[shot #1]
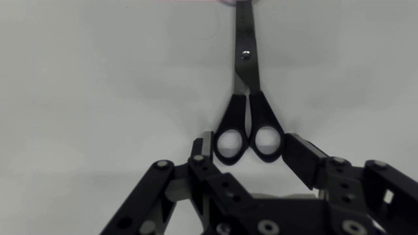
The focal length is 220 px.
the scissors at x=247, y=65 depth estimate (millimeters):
138
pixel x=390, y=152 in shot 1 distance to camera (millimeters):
162
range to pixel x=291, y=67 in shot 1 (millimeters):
143
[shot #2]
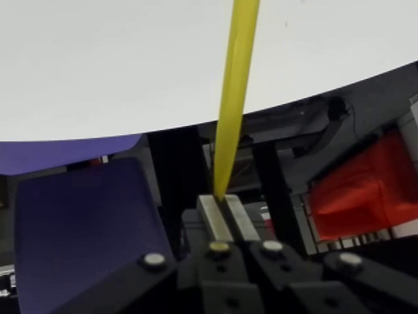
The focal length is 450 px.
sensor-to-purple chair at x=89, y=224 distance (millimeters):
1256
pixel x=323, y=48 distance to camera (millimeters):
579
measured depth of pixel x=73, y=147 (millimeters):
1112
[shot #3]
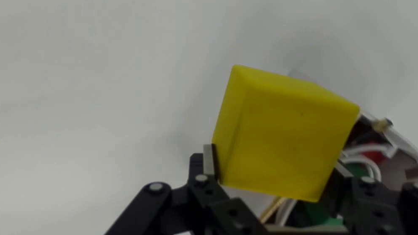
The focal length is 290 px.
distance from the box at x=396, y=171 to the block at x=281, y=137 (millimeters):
288
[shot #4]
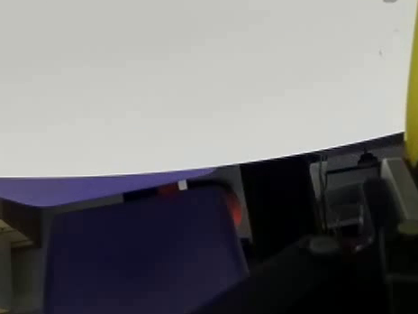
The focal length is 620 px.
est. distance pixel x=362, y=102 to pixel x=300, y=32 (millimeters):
176
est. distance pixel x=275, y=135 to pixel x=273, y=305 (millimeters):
570
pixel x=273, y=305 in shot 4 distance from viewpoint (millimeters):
105
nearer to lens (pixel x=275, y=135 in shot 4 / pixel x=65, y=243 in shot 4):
pixel x=275, y=135 in shot 4
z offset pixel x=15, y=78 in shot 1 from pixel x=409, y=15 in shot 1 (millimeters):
22
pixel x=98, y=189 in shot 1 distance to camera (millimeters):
183
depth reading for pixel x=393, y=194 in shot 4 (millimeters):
143
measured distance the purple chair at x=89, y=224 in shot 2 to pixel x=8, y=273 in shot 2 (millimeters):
875
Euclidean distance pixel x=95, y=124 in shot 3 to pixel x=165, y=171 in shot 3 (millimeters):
95
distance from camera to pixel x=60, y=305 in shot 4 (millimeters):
1329
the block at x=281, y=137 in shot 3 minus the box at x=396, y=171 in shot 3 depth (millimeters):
-211
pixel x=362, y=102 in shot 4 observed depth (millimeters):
621
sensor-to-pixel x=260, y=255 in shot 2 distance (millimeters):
127
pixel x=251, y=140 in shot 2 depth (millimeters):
2917
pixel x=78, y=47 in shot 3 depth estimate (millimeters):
231
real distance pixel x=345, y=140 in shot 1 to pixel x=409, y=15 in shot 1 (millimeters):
84
